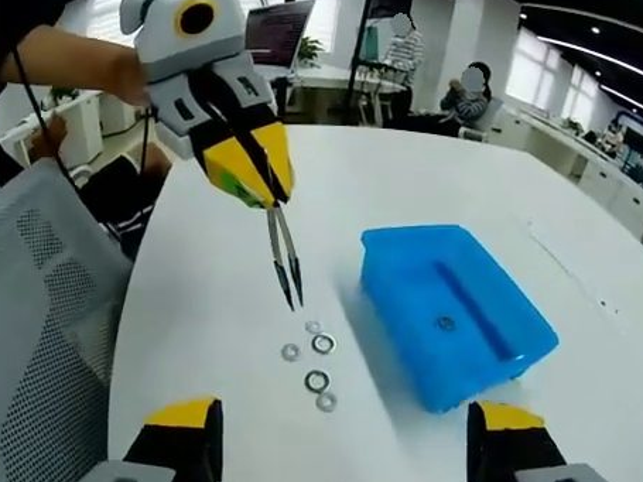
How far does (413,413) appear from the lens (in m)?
0.182

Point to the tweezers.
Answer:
[277,239]

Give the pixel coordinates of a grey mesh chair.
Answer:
(28, 335)

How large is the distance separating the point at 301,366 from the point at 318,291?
8.2 centimetres

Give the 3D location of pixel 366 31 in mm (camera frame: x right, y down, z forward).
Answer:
(252, -1364, 1569)

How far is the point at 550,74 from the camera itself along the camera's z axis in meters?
3.752

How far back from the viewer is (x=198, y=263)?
11.56 inches

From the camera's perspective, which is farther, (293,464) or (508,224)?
(508,224)

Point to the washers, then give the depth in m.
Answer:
[318,380], 0.202 m

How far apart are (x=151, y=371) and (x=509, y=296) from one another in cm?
31.2

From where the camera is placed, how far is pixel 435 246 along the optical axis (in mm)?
303

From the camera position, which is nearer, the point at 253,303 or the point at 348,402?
the point at 348,402

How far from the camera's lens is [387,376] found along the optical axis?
0.208 metres

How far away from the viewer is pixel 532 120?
2.474 metres

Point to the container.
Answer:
(493, 335)

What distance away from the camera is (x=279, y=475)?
0.142 meters

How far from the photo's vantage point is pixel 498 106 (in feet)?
6.114

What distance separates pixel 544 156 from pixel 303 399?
351.9 cm

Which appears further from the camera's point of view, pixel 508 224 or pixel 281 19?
pixel 281 19

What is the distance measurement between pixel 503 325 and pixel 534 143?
3.175m

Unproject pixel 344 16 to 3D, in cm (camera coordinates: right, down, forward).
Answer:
(22.8, -322.1, 335.8)
